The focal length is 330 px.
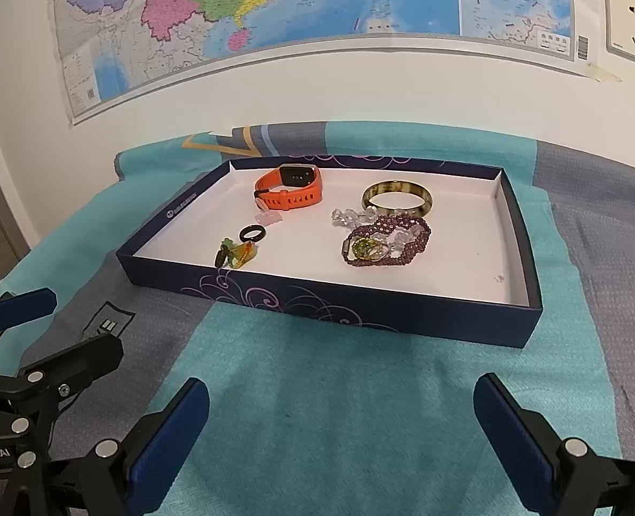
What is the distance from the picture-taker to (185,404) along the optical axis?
0.09 metres

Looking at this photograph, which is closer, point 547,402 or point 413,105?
point 547,402

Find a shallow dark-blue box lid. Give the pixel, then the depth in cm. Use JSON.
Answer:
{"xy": [338, 302], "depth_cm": 17.4}

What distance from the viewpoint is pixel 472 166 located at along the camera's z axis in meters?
0.27

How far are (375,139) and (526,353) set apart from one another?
30.0cm

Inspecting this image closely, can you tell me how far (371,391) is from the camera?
0.486 feet

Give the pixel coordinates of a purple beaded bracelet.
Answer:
[391,243]

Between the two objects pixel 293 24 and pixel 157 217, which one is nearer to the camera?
pixel 157 217

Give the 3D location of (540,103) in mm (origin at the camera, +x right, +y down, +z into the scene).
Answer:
(248, -185, 280)

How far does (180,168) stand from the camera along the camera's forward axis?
1.620 ft

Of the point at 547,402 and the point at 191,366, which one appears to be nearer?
the point at 547,402

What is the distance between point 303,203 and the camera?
0.972 ft

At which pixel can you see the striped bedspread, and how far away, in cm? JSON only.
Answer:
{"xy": [338, 453], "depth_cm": 12.5}

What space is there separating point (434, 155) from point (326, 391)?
0.993 ft

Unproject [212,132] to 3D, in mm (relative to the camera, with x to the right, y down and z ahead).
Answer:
(-161, -194, 456)

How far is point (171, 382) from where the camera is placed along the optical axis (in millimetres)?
167

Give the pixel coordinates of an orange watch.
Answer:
(291, 188)

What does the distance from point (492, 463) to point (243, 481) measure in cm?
11.2

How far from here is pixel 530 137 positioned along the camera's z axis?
1.006 feet

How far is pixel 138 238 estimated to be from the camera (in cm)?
25.4

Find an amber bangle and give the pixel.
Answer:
[396,198]

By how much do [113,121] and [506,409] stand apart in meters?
0.72
